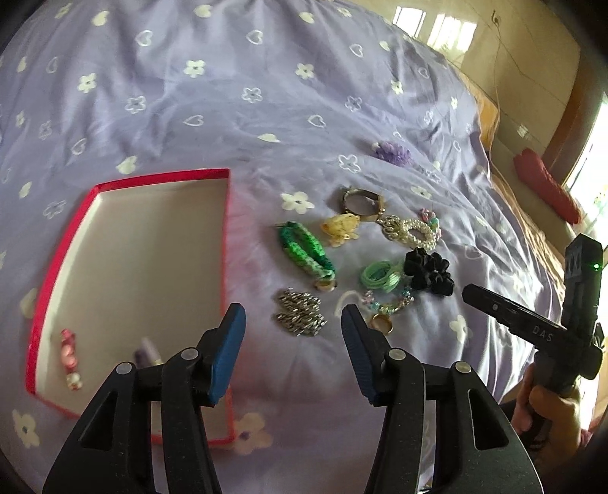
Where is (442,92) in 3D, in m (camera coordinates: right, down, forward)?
(0.449, -0.476, 0.477)

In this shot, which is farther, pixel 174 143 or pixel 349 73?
pixel 349 73

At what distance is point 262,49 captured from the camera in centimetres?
37.1

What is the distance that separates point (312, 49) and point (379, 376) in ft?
1.942

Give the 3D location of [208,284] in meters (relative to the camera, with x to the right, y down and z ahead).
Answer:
(-0.077, 0.031, 0.204)

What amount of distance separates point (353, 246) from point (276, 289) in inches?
4.24

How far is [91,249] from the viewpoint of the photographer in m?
0.205

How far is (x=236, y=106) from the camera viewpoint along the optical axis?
0.395m

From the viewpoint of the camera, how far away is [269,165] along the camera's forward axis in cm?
32.4

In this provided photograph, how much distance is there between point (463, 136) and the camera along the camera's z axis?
57.2cm

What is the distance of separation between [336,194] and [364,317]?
0.177m

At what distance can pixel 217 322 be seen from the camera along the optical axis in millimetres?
182

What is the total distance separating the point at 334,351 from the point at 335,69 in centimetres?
55.9

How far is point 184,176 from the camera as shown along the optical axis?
0.887 ft

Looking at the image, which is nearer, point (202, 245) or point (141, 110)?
point (202, 245)

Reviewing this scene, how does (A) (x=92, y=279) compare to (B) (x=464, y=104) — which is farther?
(B) (x=464, y=104)

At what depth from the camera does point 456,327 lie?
20.5 cm

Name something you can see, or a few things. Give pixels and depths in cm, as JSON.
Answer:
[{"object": "purple bedspread", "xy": [228, 114], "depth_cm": 37.7}]
